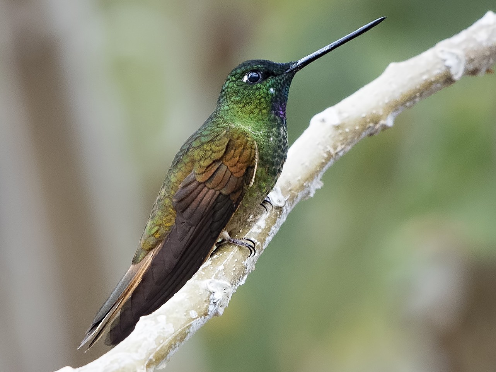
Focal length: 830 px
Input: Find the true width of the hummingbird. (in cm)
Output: 3.4
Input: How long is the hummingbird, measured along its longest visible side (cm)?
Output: 13.0
